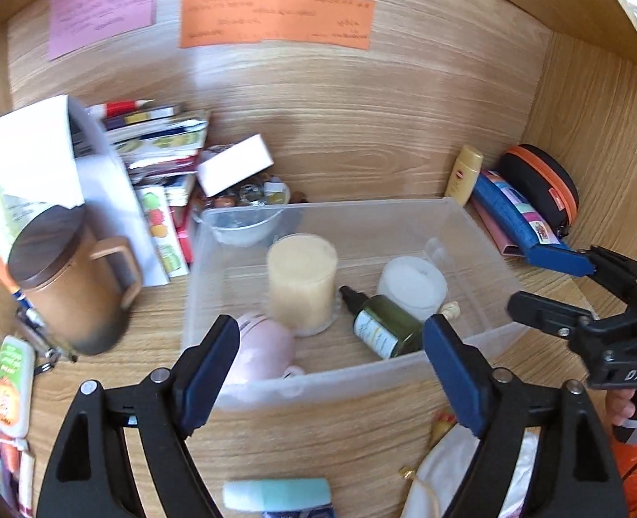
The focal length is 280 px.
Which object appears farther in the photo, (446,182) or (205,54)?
(446,182)

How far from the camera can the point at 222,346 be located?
0.096 m

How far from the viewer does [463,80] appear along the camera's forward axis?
28.7 centimetres

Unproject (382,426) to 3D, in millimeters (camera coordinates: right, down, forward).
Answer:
(48, 130, 185)

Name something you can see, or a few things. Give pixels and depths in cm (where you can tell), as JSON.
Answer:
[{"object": "wooden back wall", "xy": [355, 124], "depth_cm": 31.5}, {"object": "clear plastic bin", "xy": [456, 254]}]

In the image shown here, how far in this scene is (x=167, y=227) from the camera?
0.741ft

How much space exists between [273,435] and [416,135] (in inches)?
15.08

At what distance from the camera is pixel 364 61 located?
0.844 feet

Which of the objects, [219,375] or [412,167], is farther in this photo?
[412,167]

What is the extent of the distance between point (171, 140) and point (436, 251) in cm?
29.7

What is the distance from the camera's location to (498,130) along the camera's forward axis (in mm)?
351

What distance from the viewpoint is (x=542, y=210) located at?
0.297m

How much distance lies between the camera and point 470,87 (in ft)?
0.970

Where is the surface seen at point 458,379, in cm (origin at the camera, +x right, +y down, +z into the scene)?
(4.4, 3.9, 7.6)

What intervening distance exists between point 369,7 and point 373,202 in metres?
0.224

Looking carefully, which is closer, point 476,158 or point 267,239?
point 267,239

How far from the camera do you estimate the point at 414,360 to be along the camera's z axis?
0.150 meters

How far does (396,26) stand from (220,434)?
0.432 metres
